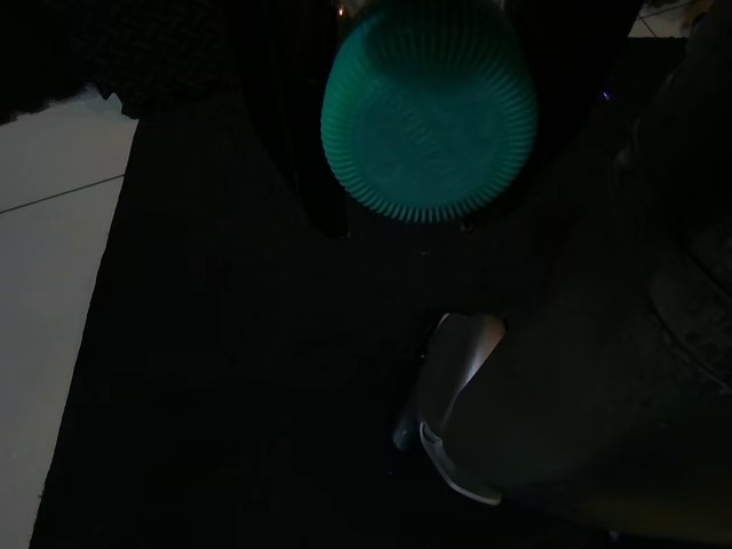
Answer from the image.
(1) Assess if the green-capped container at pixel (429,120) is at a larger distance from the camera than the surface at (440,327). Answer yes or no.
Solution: No
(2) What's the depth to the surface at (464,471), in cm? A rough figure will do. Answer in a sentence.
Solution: Measured from the camera, the surface at (464,471) is 29 cm away.
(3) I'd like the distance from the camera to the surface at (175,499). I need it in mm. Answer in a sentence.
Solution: From the viewpoint of this photo, the surface at (175,499) is 517 mm away.
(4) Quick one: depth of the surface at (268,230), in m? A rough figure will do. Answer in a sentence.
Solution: The camera is separated from the surface at (268,230) by 0.65 m.
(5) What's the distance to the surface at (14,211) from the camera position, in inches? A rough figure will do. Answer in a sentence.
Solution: The surface at (14,211) lies at roughly 27 in from the camera.
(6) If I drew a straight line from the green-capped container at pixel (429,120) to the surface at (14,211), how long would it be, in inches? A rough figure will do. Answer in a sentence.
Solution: From the green-capped container at pixel (429,120) to the surface at (14,211) it is 32 in.
